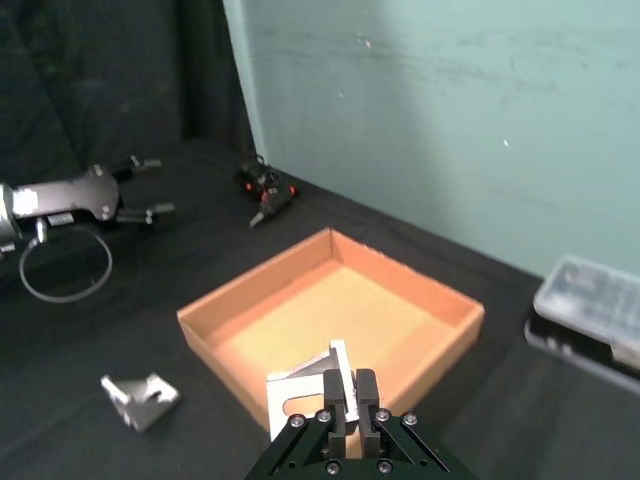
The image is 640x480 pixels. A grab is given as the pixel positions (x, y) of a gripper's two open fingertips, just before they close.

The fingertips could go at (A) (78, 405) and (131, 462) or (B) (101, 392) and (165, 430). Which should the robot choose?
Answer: B

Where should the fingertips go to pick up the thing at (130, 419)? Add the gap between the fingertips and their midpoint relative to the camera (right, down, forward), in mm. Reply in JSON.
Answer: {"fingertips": [[118, 382], [164, 424]], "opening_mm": 67, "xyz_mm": [-147, 133, 321]}

